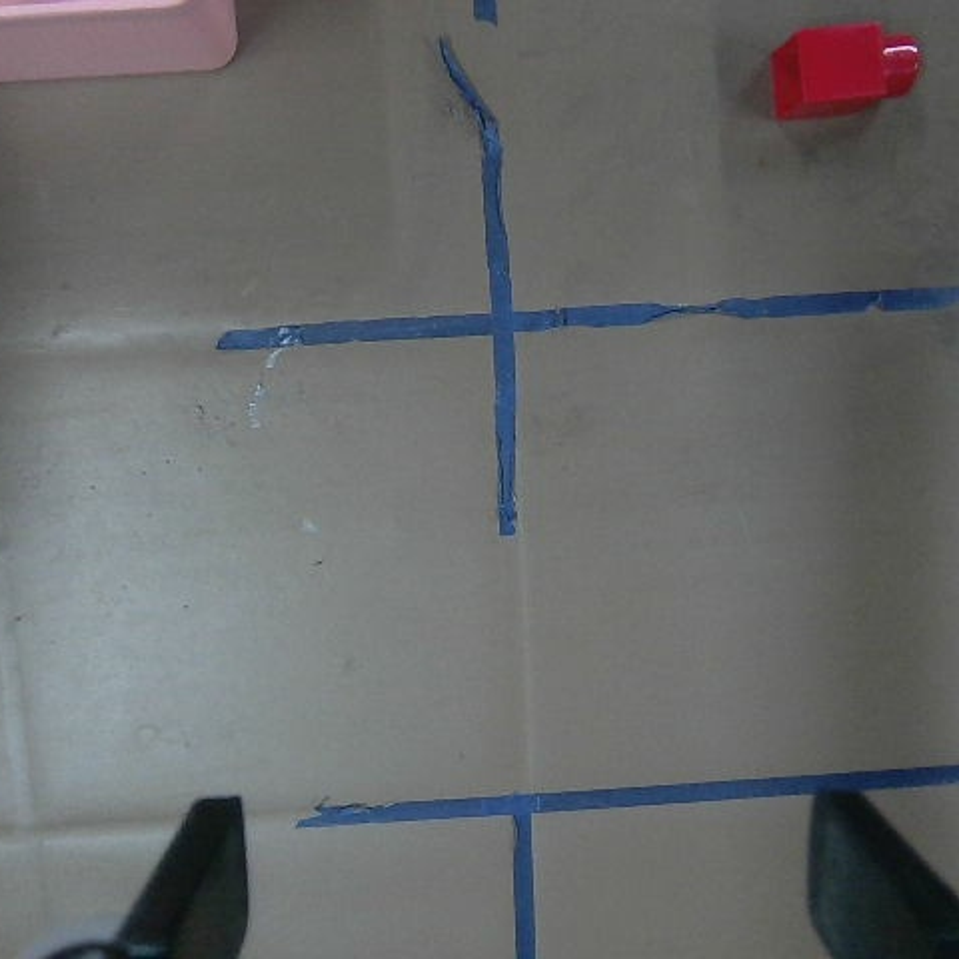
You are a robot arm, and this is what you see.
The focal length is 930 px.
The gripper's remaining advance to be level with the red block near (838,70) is 255 mm.
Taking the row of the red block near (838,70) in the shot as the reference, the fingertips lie below it.
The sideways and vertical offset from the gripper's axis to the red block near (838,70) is 148 mm right and 207 mm up.
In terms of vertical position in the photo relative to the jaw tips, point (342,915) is further down.
